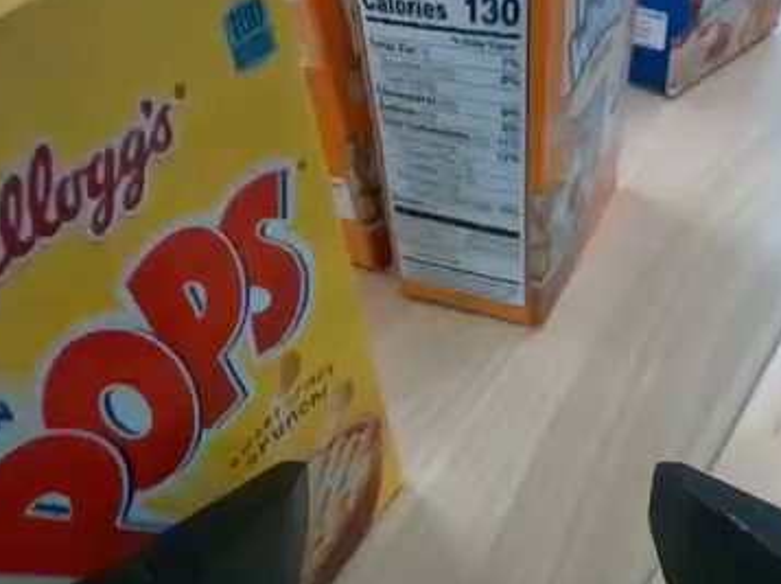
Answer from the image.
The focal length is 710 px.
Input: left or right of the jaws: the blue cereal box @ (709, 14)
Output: Right
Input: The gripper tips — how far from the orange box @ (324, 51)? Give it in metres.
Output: Around 0.112 m
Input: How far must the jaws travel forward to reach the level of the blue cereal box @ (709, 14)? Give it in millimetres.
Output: Around 174 mm
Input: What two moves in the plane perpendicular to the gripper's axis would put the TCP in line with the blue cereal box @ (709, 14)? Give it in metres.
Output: Right: 0.088 m / up: 0.089 m
